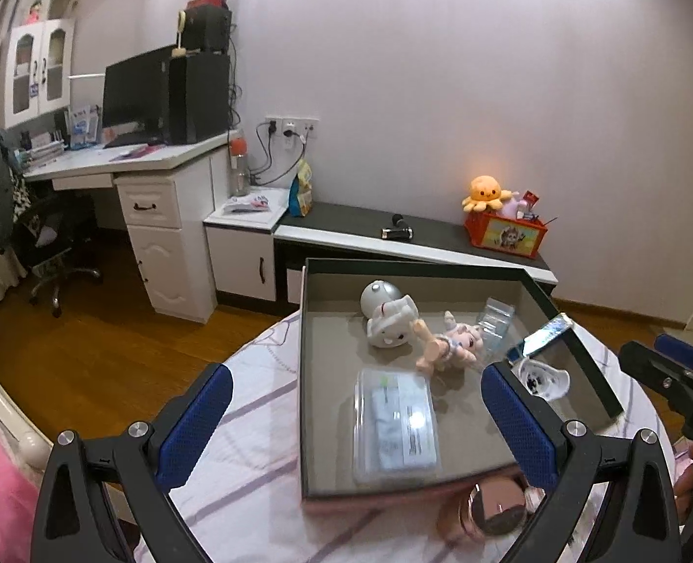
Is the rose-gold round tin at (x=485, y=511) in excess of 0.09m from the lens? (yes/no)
Yes

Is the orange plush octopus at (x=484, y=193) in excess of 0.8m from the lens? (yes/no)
Yes

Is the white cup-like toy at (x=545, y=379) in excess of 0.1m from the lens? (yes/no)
Yes

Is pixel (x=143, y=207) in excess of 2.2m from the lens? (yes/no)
No

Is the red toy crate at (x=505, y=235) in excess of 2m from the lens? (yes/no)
No

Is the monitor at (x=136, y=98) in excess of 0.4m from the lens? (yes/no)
Yes

